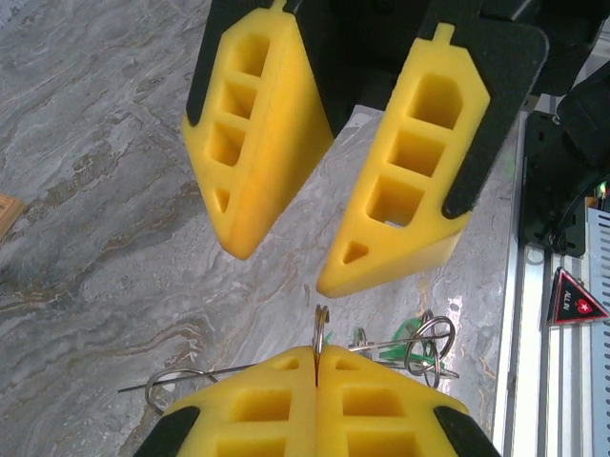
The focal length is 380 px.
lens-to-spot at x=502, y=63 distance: 74 millimetres.
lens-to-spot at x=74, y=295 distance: 365 millimetres.
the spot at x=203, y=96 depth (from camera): 100 millimetres.
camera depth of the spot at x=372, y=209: 89 millimetres.
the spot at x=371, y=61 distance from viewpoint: 124 millimetres.
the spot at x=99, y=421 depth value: 321 millimetres.
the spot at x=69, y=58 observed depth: 499 millimetres.
